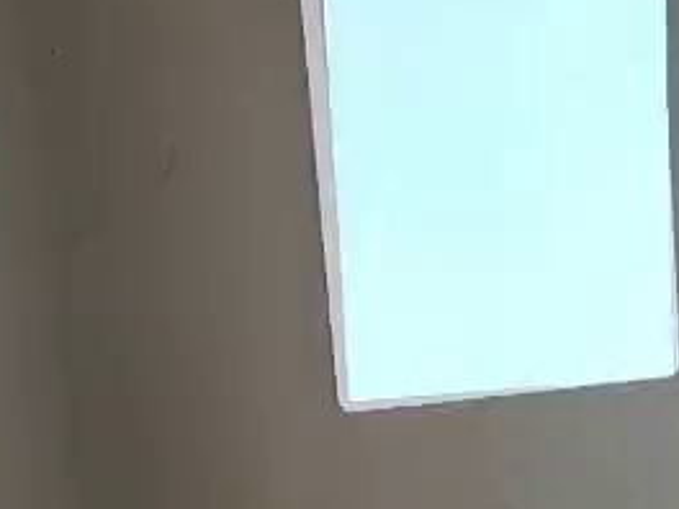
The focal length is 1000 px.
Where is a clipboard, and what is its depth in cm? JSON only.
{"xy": [482, 34], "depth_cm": 60.3}
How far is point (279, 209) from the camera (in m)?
0.617
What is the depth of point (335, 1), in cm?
60.1
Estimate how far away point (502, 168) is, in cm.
61.3
